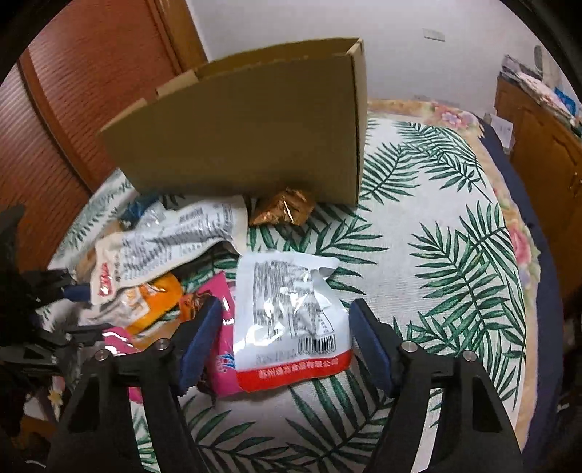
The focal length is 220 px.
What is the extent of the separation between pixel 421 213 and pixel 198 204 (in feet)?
0.646

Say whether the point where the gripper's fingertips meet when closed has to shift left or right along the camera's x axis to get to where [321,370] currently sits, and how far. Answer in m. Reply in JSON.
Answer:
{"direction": "right", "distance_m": 0.019}

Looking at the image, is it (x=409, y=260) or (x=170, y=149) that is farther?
(x=170, y=149)

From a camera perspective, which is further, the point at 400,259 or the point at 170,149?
the point at 170,149

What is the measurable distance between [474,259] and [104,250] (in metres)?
0.334

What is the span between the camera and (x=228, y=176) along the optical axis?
19.8cm

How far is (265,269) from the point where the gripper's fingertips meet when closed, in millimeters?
24

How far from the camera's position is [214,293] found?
0.418 feet

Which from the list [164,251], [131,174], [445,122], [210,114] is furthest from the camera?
[445,122]

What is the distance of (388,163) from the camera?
20.9cm

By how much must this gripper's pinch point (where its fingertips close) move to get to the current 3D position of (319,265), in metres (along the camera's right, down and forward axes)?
(0.020, -0.022, 0.008)

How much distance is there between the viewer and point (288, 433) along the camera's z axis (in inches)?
3.68

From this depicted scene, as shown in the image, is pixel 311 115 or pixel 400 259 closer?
pixel 311 115

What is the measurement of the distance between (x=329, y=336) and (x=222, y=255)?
4.28 inches

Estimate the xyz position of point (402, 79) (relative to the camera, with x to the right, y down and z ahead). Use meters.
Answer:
(0.933, -1.294, 1.253)

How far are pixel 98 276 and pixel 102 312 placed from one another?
3.6 cm

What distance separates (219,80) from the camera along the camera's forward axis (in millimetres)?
114

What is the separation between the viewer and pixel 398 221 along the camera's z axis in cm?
16.5

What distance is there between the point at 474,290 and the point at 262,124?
19.1 centimetres

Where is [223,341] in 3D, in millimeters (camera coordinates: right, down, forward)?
(-33, 54, 110)

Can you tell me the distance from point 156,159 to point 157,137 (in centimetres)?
3.7

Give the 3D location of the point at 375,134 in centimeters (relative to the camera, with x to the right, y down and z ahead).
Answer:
(11.6, -13.8, 24.8)

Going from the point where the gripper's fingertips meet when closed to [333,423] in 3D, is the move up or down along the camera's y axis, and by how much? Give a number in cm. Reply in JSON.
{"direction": "down", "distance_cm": 6.6}

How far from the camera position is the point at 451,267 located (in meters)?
0.129

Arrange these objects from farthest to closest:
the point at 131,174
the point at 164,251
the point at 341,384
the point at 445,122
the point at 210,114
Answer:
1. the point at 445,122
2. the point at 131,174
3. the point at 164,251
4. the point at 210,114
5. the point at 341,384

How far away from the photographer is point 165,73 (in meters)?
0.754

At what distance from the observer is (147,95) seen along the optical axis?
71.7cm
